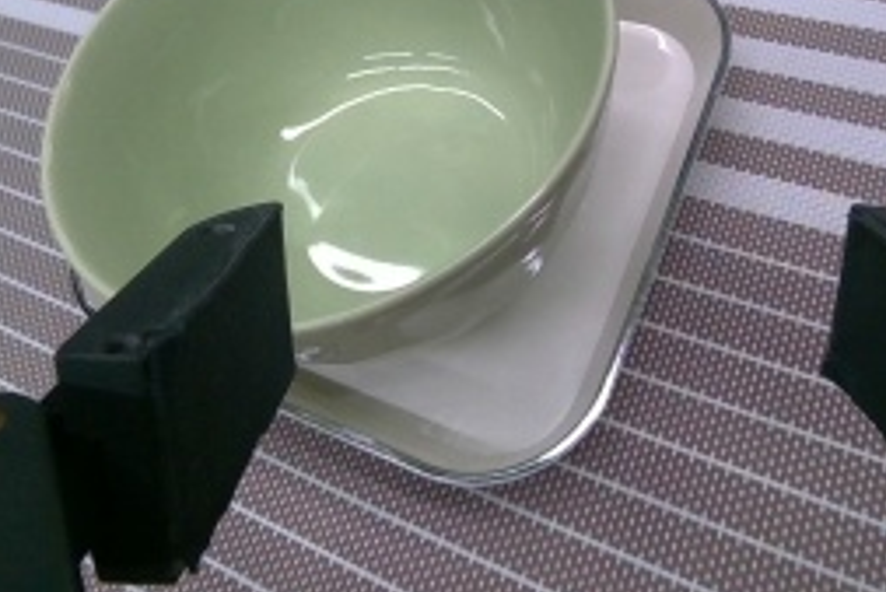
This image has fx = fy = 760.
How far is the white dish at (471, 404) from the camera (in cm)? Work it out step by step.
Actual size ≈ 13.6 cm
Opposite edges: (398, 459), (723, 29)
Size in pixels = √((723 - 398)² + (459 - 29)²) = 539 px
Depth = focal length × actual size / size in pixels = 760 × 13.6 / 539 = 19.2 cm
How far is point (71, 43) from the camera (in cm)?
28.0
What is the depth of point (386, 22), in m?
0.22
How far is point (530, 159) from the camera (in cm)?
21.2
